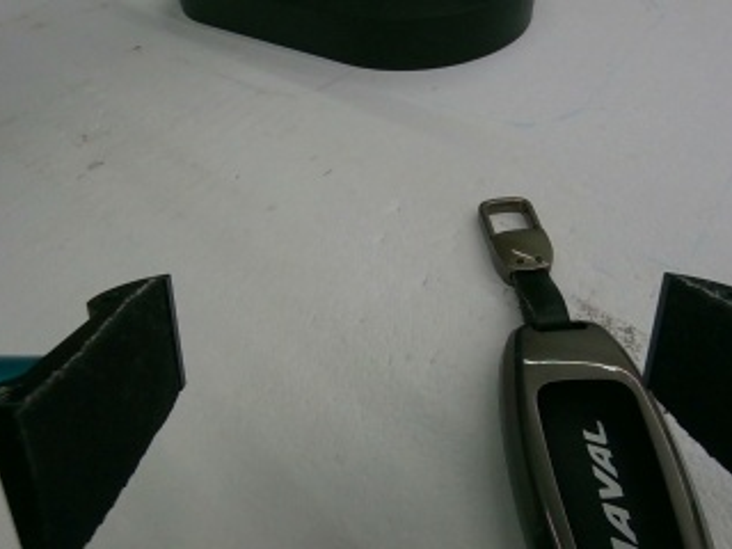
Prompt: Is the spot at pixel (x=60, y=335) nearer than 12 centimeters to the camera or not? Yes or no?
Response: no

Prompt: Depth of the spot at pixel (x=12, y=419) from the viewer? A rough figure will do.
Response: 5 centimeters

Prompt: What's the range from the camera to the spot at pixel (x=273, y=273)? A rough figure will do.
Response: 19 centimeters

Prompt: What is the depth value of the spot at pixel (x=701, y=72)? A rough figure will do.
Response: 26 centimeters

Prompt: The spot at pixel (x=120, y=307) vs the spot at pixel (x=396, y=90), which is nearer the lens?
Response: the spot at pixel (x=120, y=307)

